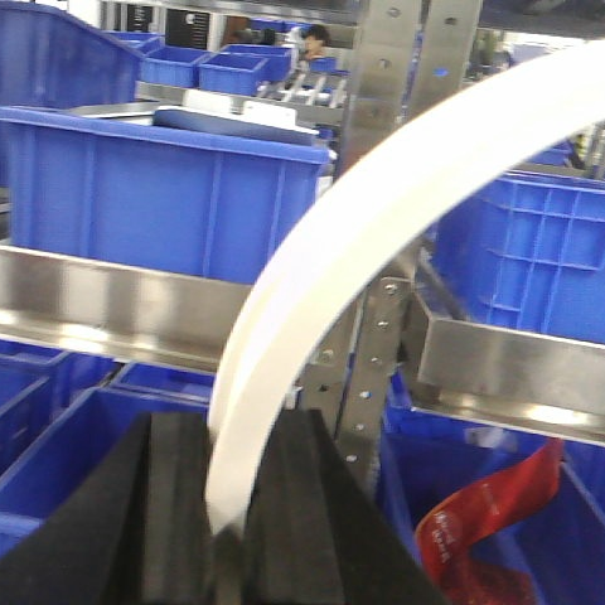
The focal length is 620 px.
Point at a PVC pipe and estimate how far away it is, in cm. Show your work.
Location: (332, 227)
Edge pixels: (210, 436), (574, 47)
Span in the image = √((574 − 210)² + (436 − 47)²) = 533 px
True span ≈ 7.7 cm
Depth = focal length × true span / span in the image = 620 × 7.7 / 533 = 9.0 cm
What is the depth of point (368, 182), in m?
0.088
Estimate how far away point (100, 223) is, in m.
0.685
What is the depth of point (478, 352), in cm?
63.4
